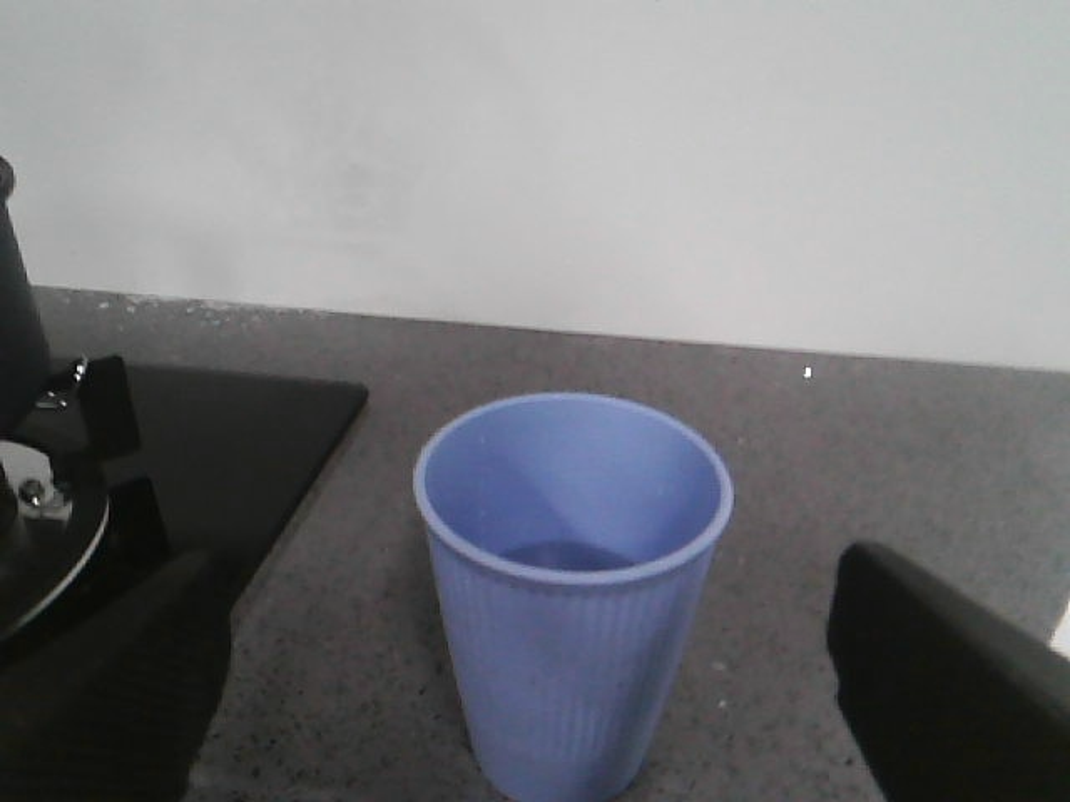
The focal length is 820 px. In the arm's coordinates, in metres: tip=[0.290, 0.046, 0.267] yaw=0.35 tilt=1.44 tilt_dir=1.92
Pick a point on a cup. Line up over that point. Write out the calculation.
Cup: pixel (574, 508)
Where the gripper would land: below the image
Offset right in the image ≈ 0.010 m
Offset up in the image ≈ 0.124 m
Image right, in the arm's axes = (cos(yaw), sin(yaw)) = (cos(0.35), sin(0.35)) = (0.939, 0.343)
Image up, in the arm's axes = (-sin(yaw), cos(yaw)) = (-0.343, 0.939)
Move = offset right × image right + offset up × image up = 0.010 × (0.939, 0.343) + 0.124 × (-0.343, 0.939) = (-0.033, 0.120) m
Goal = tip + move = (0.290, 0.046) + (-0.033, 0.120) = (0.257, 0.166) m
Length of the move = √((-0.033)² + 0.120²) = 0.124 m
Already lined up (within 0.02 m)? 0.124 ≥ 0.02, so no
